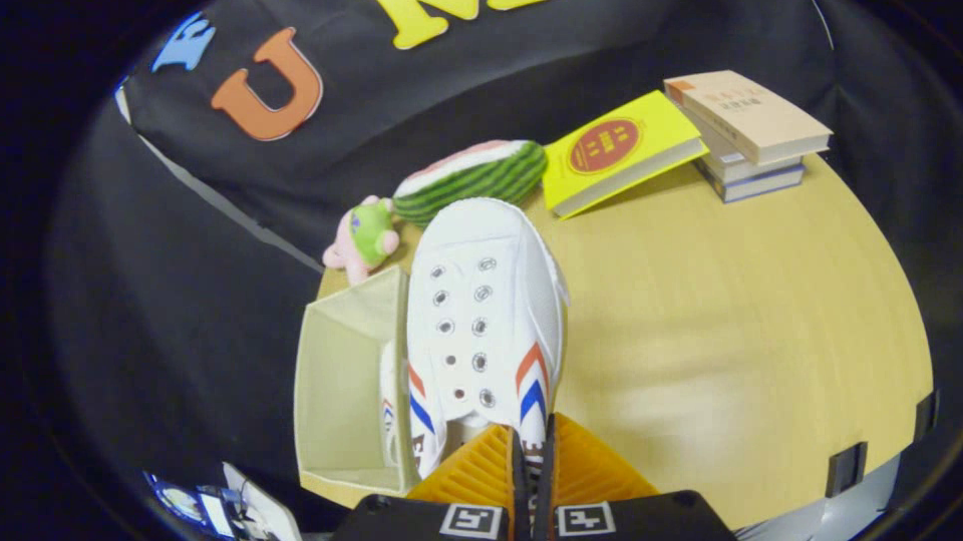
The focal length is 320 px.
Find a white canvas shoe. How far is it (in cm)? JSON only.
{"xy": [486, 281], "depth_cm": 15.9}
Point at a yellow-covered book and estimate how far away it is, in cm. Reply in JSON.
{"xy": [637, 140], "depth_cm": 42.3}
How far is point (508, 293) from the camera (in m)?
0.153
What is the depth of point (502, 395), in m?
0.134
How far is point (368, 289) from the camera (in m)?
0.365
